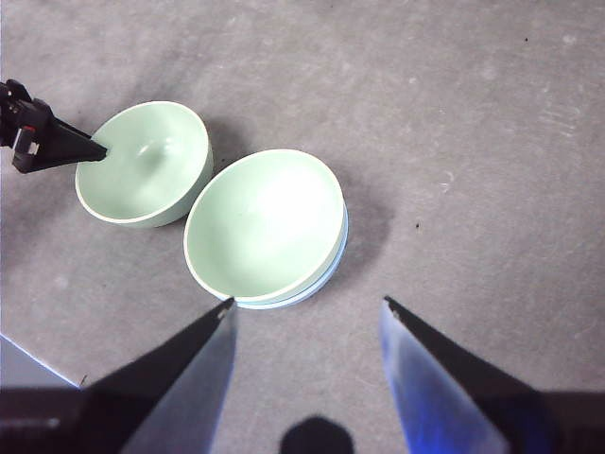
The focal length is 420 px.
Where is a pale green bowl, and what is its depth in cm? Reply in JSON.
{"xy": [152, 175], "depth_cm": 46.6}
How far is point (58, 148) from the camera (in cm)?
39.0
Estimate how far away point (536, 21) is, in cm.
45.0
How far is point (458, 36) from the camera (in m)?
0.462
